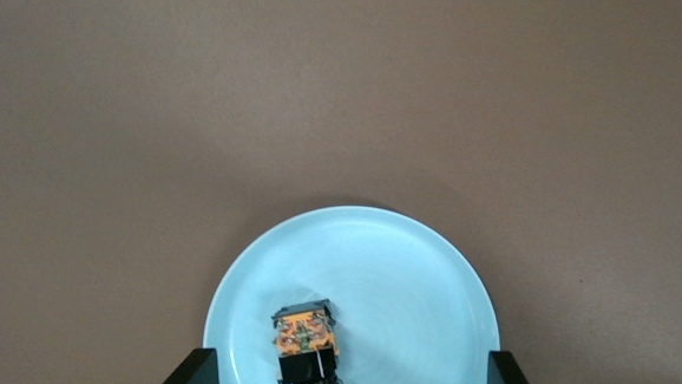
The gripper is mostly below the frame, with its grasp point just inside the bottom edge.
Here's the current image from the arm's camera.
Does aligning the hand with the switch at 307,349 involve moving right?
No.
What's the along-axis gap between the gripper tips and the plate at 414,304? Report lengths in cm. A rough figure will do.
About 14 centimeters.
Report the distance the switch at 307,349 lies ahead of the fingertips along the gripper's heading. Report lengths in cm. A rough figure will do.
About 11 centimeters.
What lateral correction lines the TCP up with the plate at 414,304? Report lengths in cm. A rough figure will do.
3 centimeters to the right.
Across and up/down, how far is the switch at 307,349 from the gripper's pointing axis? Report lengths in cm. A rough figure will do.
3 centimeters to the left, 4 centimeters down.
